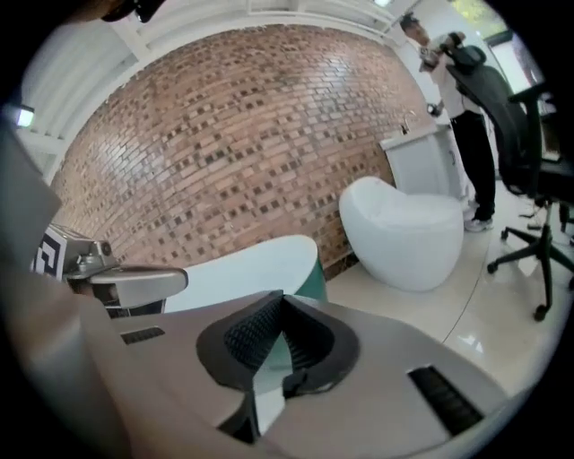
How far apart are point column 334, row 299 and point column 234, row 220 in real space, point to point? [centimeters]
84.1 cm
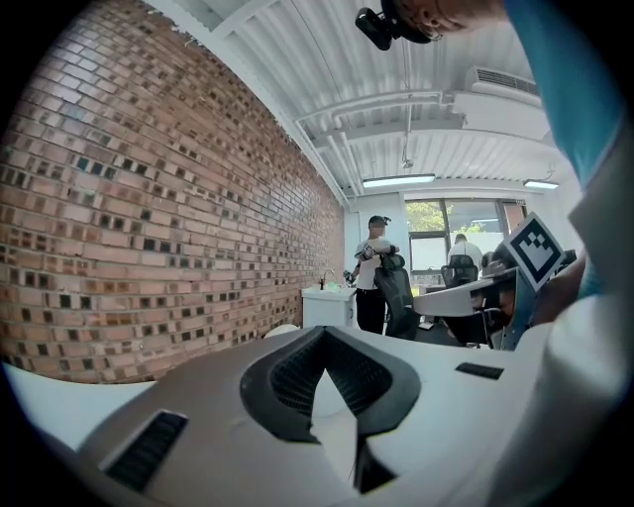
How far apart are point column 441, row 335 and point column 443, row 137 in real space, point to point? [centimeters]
262.7 cm
